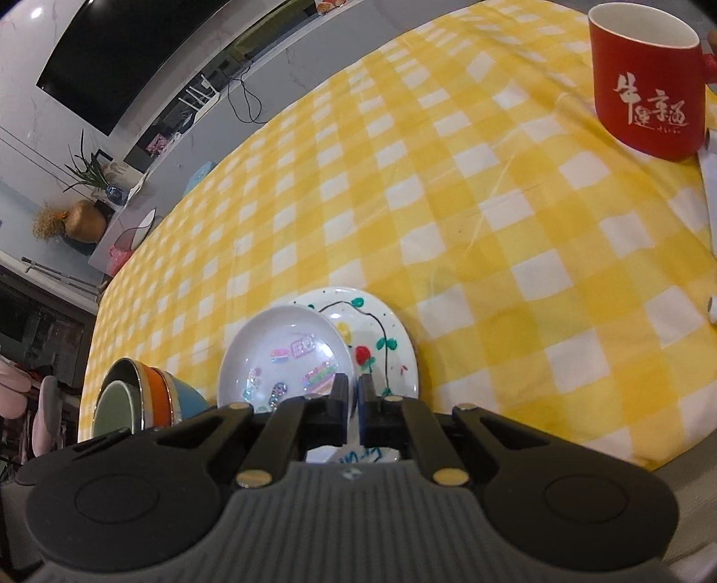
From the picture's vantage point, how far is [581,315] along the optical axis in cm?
15.0

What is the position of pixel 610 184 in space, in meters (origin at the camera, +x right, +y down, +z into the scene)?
(0.165, -0.075, 0.160)

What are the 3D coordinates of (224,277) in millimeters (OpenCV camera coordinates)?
(-146, -28, 359)

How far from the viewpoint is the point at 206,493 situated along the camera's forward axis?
0.050m

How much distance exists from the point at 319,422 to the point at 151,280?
21.52 inches

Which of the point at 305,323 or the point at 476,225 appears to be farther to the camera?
the point at 476,225

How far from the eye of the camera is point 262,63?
125.9cm

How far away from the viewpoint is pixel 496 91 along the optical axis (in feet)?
0.804

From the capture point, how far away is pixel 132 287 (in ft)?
1.890

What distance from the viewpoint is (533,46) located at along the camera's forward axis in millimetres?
243

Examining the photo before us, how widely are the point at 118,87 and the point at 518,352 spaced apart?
2122 mm

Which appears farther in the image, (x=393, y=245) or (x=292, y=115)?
(x=292, y=115)

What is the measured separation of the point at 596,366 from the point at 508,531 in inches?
5.35

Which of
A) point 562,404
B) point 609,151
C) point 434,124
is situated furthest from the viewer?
point 434,124

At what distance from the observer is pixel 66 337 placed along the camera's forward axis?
6.861 feet

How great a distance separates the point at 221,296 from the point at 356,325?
0.658 feet

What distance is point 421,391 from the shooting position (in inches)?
7.35
